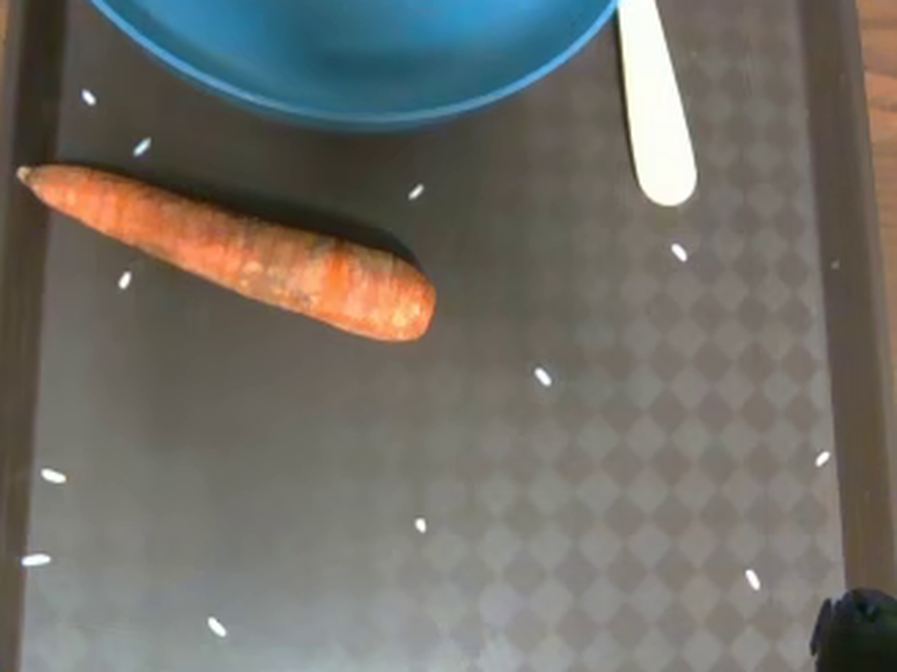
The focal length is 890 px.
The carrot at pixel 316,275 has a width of 2.1 cm.
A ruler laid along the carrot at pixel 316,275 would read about 12.4 cm.
